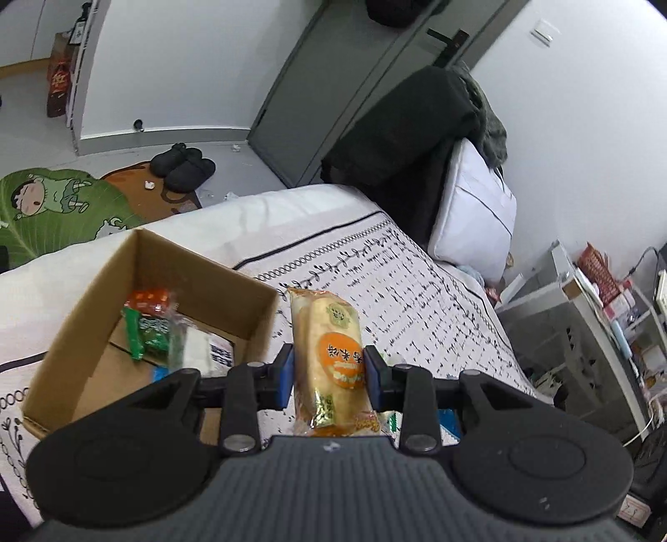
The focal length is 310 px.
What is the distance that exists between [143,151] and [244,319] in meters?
1.165

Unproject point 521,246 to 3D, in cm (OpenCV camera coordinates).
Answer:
(63.1, -10.5, 88.2)

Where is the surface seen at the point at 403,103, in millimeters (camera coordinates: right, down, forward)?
(152, -366, 566)

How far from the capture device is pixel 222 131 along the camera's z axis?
1.337 meters

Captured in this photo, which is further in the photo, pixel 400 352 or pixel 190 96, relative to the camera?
pixel 190 96

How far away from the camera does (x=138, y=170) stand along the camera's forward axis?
3.179 ft

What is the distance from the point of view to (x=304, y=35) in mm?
1119

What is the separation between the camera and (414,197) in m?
0.616

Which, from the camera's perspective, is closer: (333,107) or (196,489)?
(196,489)

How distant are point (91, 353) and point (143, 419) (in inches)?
8.60

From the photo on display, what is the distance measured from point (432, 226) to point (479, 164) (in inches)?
7.90

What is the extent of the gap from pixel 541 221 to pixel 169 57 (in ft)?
4.714

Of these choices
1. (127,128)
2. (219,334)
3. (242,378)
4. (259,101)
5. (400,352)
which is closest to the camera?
(242,378)

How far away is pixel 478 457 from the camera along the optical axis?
51 millimetres

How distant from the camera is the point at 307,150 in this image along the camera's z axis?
4.281 ft

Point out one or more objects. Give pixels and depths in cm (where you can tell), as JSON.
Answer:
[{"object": "white pillow", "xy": [475, 209], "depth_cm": 62.7}, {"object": "white packet", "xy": [204, 350], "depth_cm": 25.9}, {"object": "cartoon mat", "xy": [53, 209]}, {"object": "yellow-orange rice cracker packet", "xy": [329, 354], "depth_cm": 13.6}, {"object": "open cardboard box", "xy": [84, 325], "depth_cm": 18.1}, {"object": "green-red snack packet", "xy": [149, 325], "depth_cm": 24.3}]

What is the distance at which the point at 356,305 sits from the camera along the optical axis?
0.441 m

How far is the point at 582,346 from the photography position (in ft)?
2.343
